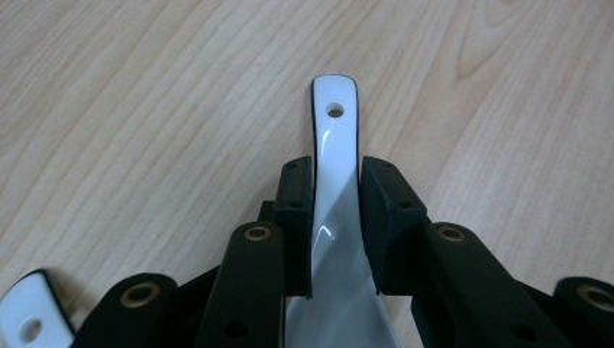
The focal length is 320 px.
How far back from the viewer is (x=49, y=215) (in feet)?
0.36

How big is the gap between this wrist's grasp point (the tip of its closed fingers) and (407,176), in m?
0.03

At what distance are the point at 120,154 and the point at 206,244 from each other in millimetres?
48

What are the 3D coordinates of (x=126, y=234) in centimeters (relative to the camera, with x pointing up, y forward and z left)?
(-2.1, 10.8, 6.3)

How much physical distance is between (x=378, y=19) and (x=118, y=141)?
0.12m

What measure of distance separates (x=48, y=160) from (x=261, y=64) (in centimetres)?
8.8

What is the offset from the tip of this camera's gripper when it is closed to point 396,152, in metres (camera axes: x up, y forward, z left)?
(0.015, 0.004, -0.024)

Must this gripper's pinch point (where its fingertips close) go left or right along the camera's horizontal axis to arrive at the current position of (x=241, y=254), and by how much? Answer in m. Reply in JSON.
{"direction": "left", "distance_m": 0.023}

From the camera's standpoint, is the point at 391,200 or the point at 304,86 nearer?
the point at 391,200

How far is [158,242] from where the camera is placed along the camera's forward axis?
0.11 metres

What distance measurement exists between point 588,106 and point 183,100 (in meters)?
0.16

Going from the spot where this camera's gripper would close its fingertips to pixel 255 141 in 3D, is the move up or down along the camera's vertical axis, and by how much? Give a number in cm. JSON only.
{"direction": "up", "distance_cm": 2.0}

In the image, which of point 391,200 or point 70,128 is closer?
point 391,200

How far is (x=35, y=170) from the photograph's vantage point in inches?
4.51

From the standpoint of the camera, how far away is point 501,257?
0.11 m

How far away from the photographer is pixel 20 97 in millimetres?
123

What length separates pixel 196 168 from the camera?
11.5 centimetres

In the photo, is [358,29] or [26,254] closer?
[26,254]

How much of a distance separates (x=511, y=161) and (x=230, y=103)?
109 millimetres

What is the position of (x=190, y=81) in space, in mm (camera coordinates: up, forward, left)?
(37, 125, 47)

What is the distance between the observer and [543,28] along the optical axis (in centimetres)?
13.4

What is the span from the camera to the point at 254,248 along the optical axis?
6.8 cm

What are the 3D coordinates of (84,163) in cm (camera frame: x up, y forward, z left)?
(0.4, 11.5, 8.2)

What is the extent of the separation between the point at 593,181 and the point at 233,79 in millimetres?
141

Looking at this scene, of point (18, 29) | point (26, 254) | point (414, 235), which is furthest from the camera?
point (18, 29)

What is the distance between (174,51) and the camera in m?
0.13

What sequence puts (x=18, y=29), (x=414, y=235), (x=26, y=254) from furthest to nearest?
(x=18, y=29) > (x=26, y=254) > (x=414, y=235)
